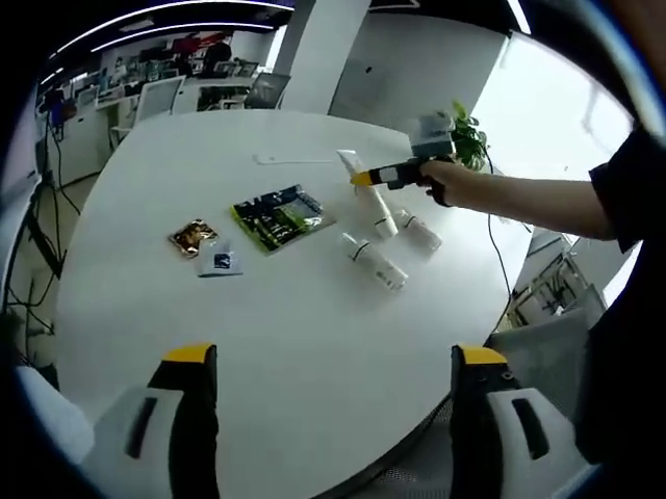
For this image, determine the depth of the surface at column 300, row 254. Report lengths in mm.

316 millimetres

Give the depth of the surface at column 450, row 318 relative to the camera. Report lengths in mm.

314 millimetres

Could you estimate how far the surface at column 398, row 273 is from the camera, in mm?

312 millimetres

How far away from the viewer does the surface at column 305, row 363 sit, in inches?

8.3 inches

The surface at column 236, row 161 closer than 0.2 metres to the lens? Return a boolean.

false

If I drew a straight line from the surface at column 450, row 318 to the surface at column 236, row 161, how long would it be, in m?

0.545 metres

